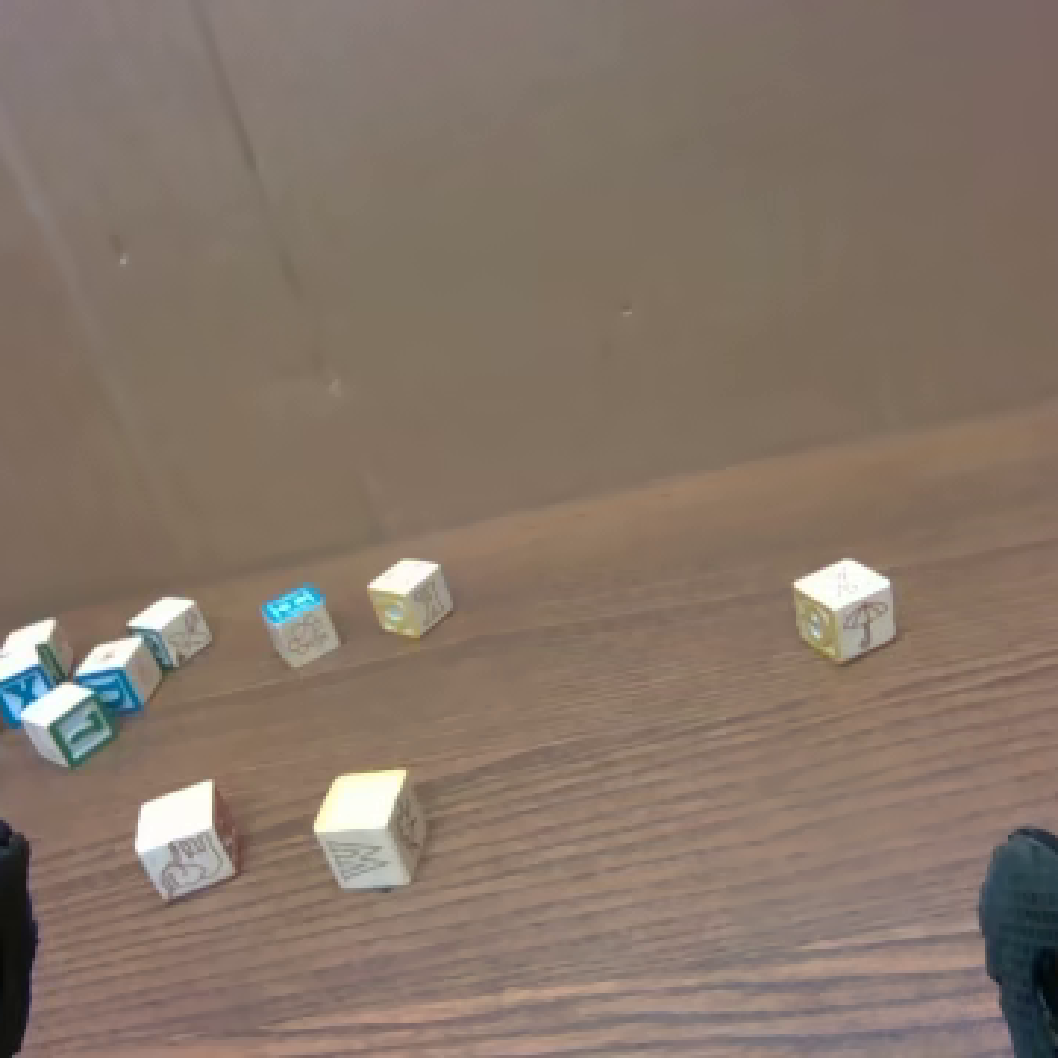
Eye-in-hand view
### Compared with the whitish cube near (409, 598), is the pale wooden cube near (371, 824) down or up in the picture?
A) up
B) down
B)

### Is a finger opening of 70 mm too small for the pale wooden cube near (371, 824)?
A) Yes
B) No
B)

### Against the whitish cube near (409, 598), is the pale wooden cube near (371, 824) farther from or nearer to the camera? Select farther or closer.
A) farther
B) closer
B)

